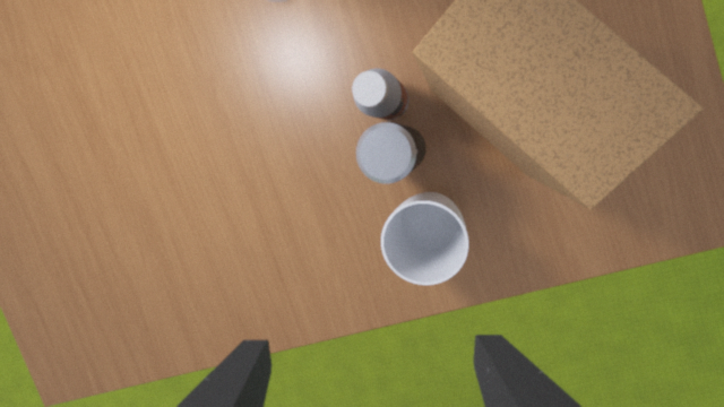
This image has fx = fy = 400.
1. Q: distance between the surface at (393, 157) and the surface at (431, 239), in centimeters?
16 cm
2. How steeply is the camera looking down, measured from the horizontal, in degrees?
74°
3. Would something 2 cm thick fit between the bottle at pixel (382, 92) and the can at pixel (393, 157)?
no
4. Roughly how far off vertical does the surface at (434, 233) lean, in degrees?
90°
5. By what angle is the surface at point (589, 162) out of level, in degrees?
0°
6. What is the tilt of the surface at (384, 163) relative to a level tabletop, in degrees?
0°
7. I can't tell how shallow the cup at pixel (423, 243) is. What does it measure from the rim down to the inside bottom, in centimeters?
10 cm
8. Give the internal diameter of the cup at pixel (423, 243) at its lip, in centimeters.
8 cm
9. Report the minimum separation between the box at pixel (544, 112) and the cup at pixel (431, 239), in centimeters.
7 cm
